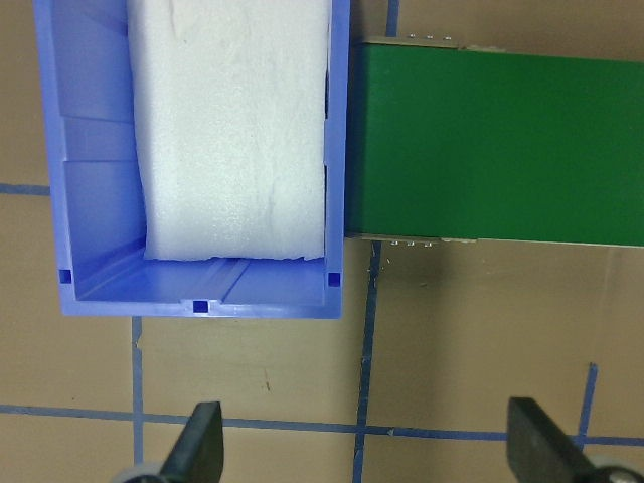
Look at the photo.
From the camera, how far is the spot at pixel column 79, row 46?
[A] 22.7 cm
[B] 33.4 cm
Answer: B
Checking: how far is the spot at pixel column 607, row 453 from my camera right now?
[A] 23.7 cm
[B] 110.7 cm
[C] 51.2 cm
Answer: C
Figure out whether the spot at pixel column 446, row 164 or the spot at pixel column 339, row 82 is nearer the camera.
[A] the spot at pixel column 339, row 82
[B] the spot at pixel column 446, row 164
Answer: A
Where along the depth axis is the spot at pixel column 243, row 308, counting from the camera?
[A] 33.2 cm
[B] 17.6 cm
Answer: A
